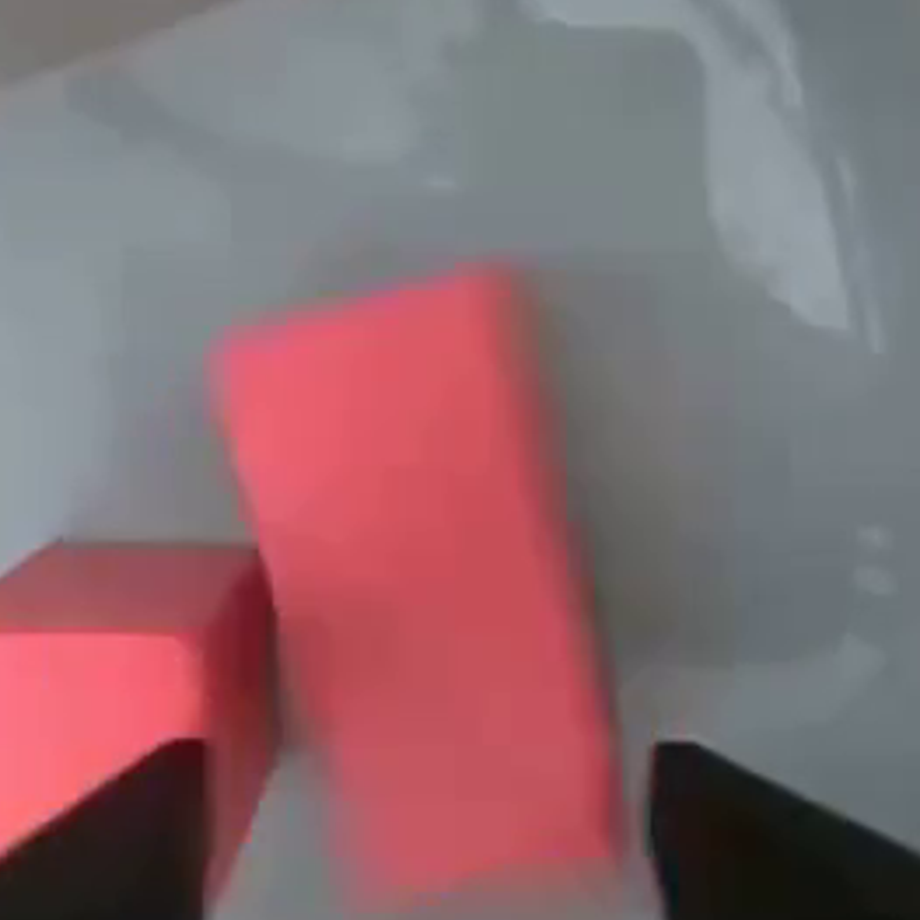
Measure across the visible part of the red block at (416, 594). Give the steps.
Real size ≈ 2.7 cm
Opposite edges: (279, 622), (571, 563)
Size in pixels = √((571 - 279)² + (622 - 563)²) = 298 px
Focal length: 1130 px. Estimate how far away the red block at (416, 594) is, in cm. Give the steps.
Depth = focal length · real size / size in pixels = 1130 · 2.7 / 298 = 10.2 cm
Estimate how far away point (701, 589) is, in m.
0.130
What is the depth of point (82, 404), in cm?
13.4
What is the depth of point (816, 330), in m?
0.119
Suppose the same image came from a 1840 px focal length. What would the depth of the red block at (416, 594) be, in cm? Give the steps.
Depth = focal length · real size / size in pixels = 1840 · 2.7 / 298 = 16.7 cm
